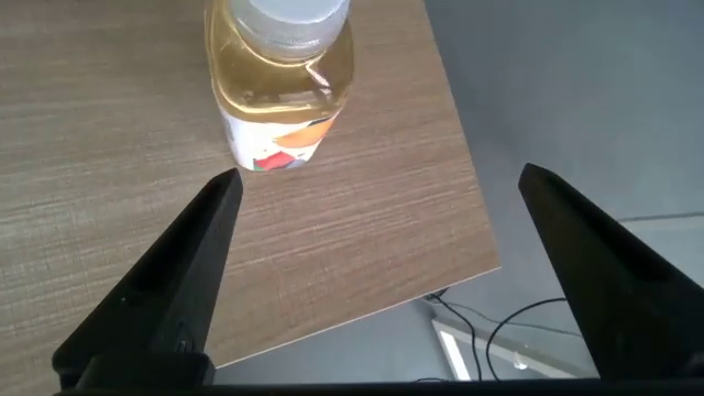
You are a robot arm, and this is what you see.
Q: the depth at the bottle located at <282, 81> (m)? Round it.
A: 0.13 meters
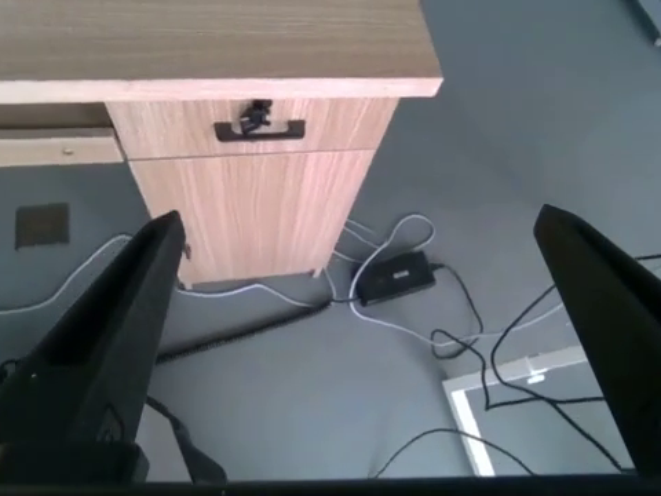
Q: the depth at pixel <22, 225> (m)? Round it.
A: 1.01 meters
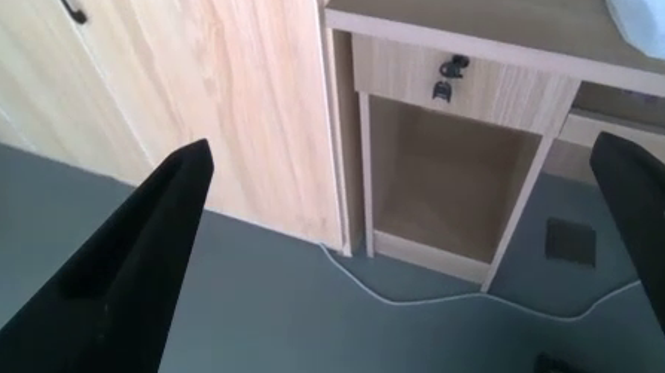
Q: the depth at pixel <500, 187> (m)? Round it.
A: 1.10 meters
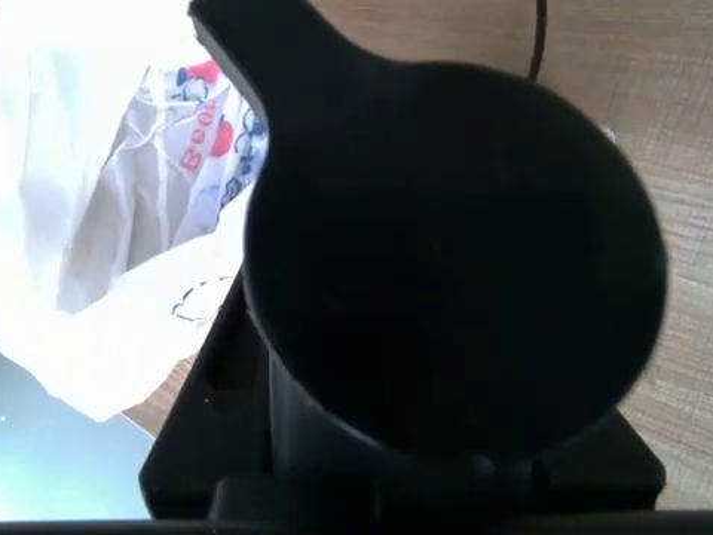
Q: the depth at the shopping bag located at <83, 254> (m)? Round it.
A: 0.36 meters
